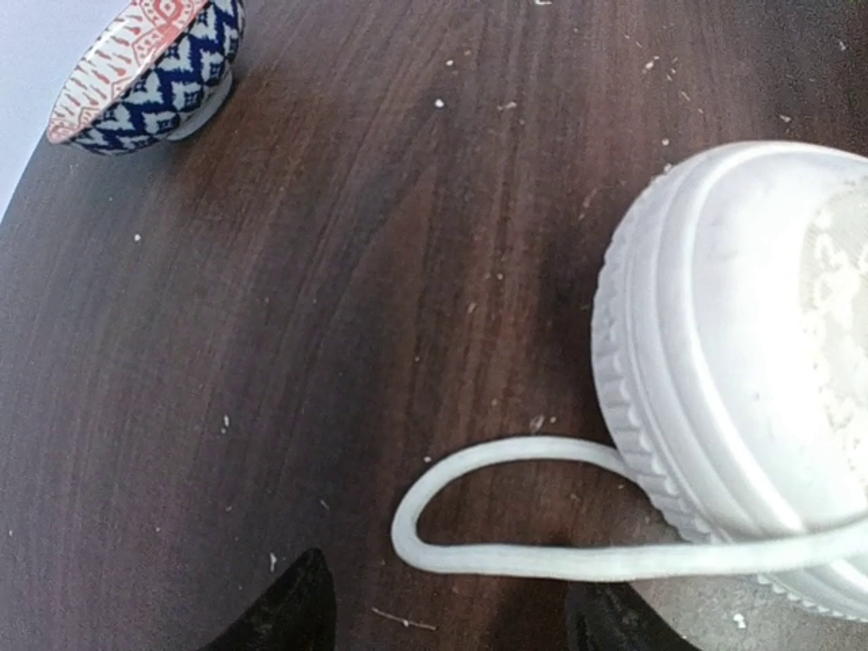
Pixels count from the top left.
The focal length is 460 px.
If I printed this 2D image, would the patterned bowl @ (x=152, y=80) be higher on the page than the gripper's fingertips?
yes
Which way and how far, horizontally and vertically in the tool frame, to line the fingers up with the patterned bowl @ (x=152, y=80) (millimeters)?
left: 111 mm, up: 122 mm
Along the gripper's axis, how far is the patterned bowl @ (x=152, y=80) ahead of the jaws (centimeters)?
about 9.2 cm
